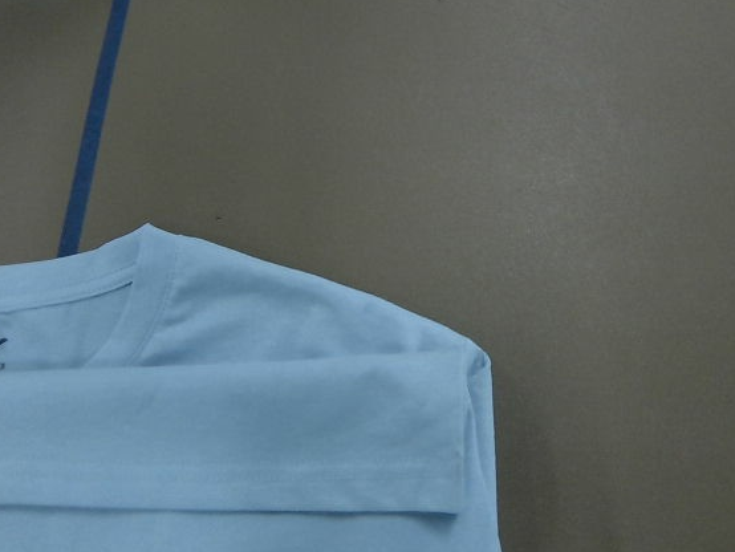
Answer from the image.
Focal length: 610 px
Estimate the distance between the camera and the spot at 475,410. The depth is 10.4 in.
How far is the spot at 445,478 from where the picture was taken? 10.2 in or so.
Give the 3D distance separating the spot at 311,526 and the spot at 475,410. I'd say 3.3 in.
